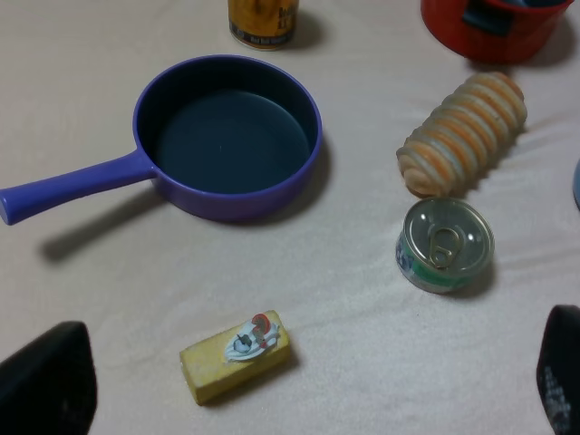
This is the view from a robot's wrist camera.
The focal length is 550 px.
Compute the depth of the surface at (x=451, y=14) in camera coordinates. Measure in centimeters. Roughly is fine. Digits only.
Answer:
53
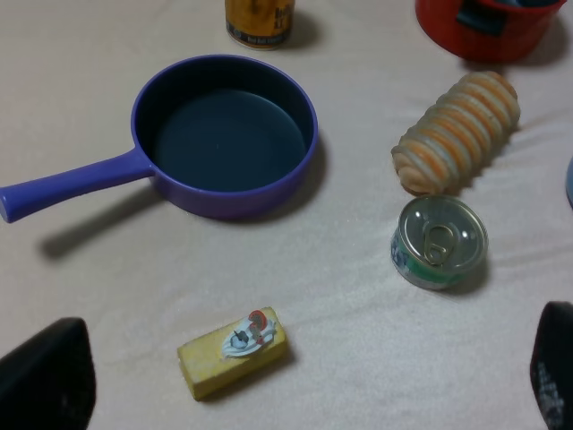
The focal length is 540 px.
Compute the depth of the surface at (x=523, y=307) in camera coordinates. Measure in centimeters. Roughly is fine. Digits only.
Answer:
41
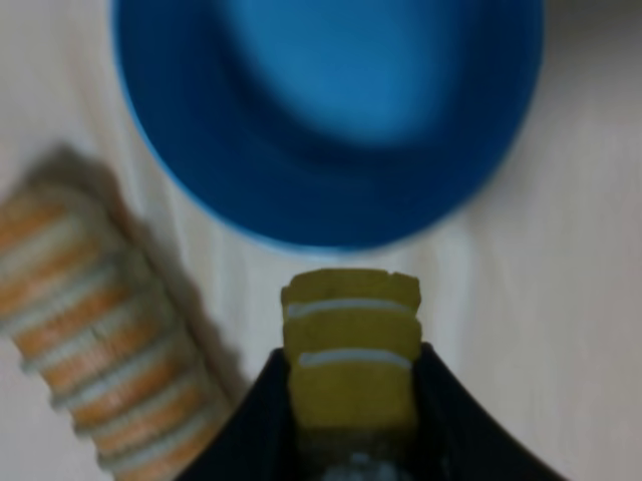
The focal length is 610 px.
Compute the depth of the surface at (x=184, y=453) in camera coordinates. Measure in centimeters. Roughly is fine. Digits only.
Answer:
24
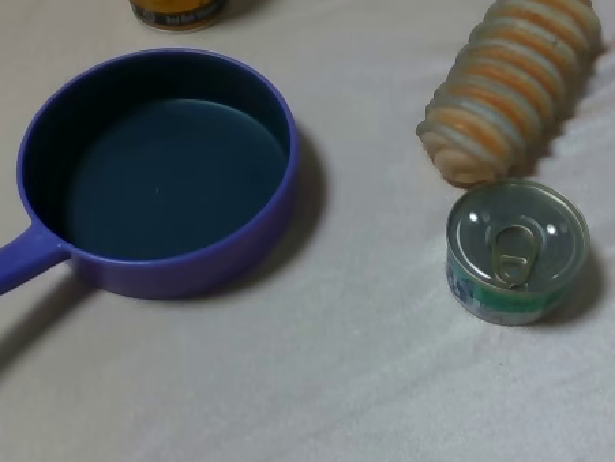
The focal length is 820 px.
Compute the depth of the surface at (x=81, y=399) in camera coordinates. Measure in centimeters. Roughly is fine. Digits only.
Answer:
39
